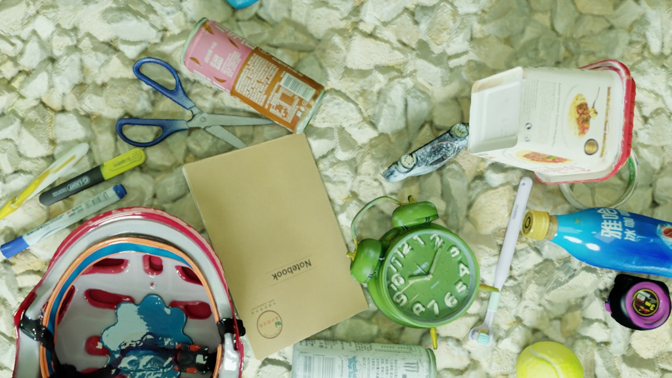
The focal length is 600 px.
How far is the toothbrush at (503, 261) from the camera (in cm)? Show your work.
Edges: (523, 177), (479, 343)
Real size across the line of sight: about 18.8 cm
Apparent size = sqrt((523 - 479)^2 + (343 - 177)^2) = 172 px
Distance from the camera = focal length * real size / apparent size = 600 * 18.8 / 172 = 65.6 cm
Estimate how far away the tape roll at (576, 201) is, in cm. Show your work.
Edges: (564, 198), (638, 164)
Real size across the line of sight: about 8.9 cm
Apparent size = sqrt((638 - 564)^2 + (198 - 164)^2) = 81 px
Distance from the camera = focal length * real size / apparent size = 600 * 8.9 / 81 = 65.9 cm
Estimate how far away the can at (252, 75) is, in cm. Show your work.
Edges: (188, 37), (315, 113)
Real size across the line of sight: about 15.4 cm
Apparent size = sqrt((315 - 188)^2 + (113 - 37)^2) = 148 px
Distance from the camera = focal length * real size / apparent size = 600 * 15.4 / 148 = 62.4 cm
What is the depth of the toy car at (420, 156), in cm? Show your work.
Edges: (385, 179), (468, 129)
Real size across the line of sight: about 10.3 cm
Apparent size = sqrt((468 - 385)^2 + (179 - 129)^2) = 97 px
Distance from the camera = focal length * real size / apparent size = 600 * 10.3 / 97 = 63.7 cm
